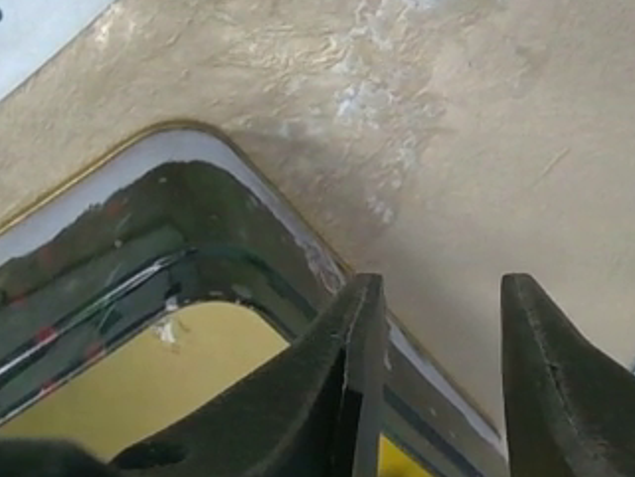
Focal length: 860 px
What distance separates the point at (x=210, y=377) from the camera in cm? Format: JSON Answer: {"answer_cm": 24}
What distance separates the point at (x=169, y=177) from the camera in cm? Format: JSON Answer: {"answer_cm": 18}
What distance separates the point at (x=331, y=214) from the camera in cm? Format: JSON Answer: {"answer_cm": 21}
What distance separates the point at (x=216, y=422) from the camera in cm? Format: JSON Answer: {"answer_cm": 9}
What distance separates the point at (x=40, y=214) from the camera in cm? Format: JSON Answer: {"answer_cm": 19}
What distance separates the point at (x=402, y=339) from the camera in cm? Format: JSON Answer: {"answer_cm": 24}
